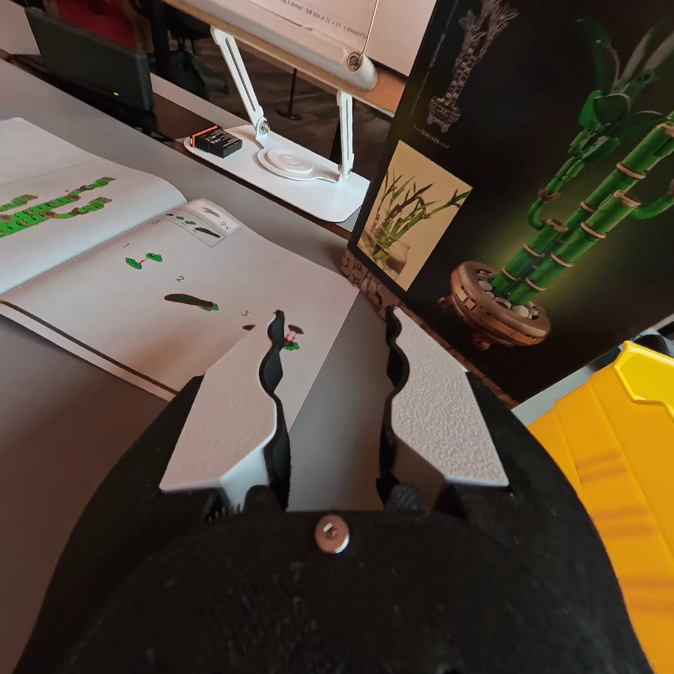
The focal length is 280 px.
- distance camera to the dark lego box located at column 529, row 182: 0.150 meters
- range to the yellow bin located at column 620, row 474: 0.126 meters
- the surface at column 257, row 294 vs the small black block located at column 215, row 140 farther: The small black block located at column 215, row 140
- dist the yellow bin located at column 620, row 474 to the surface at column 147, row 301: 0.280 meters
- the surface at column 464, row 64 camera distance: 0.152 meters
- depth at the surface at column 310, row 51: 0.221 meters
